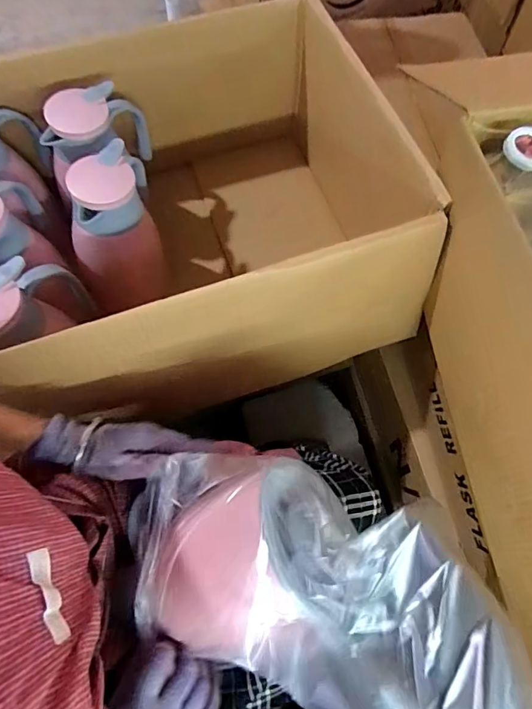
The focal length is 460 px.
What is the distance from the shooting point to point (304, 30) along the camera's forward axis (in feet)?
2.363

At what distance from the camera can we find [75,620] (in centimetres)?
34.3

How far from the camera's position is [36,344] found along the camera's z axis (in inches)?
19.02

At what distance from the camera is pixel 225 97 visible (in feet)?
2.664

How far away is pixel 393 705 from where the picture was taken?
12.72 inches

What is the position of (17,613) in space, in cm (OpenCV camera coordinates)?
(-15.1, 15.8, 28.0)

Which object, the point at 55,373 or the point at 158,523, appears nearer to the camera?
the point at 158,523

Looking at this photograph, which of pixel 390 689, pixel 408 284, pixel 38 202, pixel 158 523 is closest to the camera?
pixel 390 689

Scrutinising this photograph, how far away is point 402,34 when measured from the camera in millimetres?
1159

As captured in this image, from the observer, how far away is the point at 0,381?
1.629ft

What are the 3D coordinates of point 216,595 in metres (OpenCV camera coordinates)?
(-0.041, 0.199, 0.380)

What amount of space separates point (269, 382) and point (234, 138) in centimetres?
52.2

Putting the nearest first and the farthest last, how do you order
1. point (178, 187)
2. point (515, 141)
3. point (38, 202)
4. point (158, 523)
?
point (158, 523) → point (515, 141) → point (38, 202) → point (178, 187)

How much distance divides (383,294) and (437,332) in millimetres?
89

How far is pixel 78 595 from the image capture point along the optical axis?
1.206ft

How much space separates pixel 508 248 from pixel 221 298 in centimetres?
32.2

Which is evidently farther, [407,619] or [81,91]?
[81,91]

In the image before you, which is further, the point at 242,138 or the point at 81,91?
the point at 242,138

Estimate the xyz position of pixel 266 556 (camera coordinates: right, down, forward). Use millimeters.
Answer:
(1, 152, 344)

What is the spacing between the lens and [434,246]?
1.866 ft

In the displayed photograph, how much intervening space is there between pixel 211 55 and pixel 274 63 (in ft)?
0.361

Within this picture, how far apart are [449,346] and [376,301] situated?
0.364 ft

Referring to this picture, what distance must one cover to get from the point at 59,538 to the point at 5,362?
0.693ft
